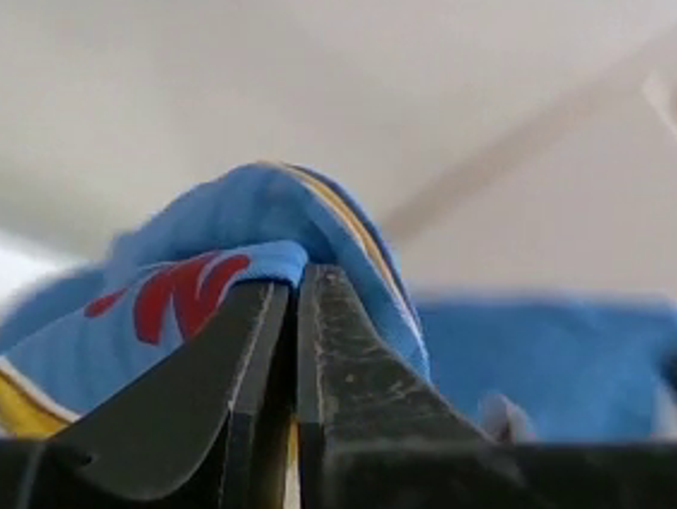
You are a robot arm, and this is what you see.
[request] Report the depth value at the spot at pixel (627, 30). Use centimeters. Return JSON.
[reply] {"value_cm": 82.8}
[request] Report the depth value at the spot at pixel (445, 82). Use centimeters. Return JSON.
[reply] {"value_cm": 80.9}
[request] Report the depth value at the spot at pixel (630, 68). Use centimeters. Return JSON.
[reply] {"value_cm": 88.4}
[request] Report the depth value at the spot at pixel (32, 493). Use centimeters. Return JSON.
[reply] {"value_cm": 3.8}
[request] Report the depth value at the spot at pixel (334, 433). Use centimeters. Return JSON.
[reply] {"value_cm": 8.2}
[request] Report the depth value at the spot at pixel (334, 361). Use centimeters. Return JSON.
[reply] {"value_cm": 10.1}
